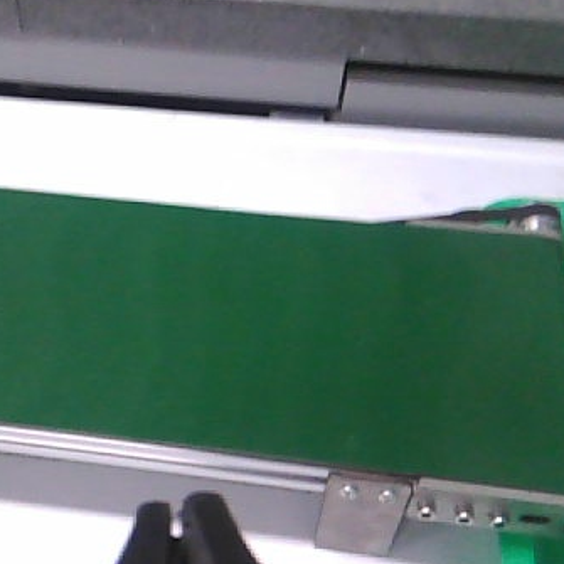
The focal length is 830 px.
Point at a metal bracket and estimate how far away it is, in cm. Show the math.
Pixel: (364, 507)
Endpoints: (322, 505), (403, 519)
Size in the image = √((403 - 322)² + (519 - 505)²) = 82 px
True size ≈ 3.5 cm
Depth = focal length · true size / size in the image = 830 · 3.5 / 82 = 35.4 cm
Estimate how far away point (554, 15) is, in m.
0.51
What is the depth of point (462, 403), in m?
0.36
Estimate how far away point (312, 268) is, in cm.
41.0
